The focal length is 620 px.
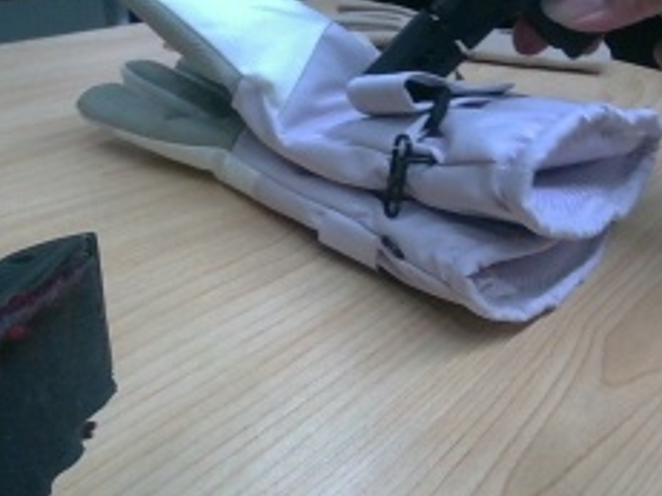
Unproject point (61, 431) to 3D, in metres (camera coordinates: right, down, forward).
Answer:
(-0.033, 0.022, 0.076)

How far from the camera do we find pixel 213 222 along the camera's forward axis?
0.258m

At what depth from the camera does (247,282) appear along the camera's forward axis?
224mm

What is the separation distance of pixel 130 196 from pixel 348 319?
0.405 feet

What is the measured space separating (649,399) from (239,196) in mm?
179

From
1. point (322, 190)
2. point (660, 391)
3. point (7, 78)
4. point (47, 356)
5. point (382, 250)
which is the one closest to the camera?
point (47, 356)

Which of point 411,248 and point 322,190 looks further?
point 322,190

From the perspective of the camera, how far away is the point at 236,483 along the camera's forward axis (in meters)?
0.153

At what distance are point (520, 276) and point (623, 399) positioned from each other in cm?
5.1

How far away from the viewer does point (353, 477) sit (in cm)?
15.6

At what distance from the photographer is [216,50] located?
0.256 meters

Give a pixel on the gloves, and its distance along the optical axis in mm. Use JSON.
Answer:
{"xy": [425, 184], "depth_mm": 209}

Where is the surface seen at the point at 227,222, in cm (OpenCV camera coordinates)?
(-4.2, -1.1, 25.9)

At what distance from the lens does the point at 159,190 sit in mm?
281

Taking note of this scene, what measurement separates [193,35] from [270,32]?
0.108ft

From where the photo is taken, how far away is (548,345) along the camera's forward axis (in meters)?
0.201

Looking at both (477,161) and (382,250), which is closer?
(477,161)

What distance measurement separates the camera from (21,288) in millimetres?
71
